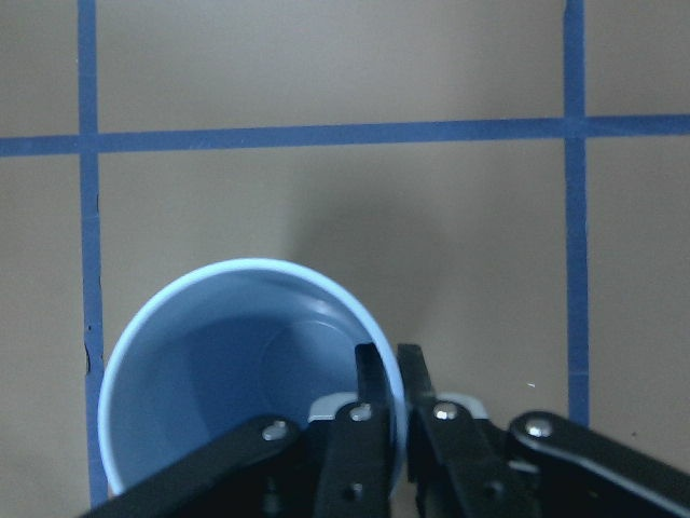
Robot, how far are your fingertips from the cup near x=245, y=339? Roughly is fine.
74 millimetres.
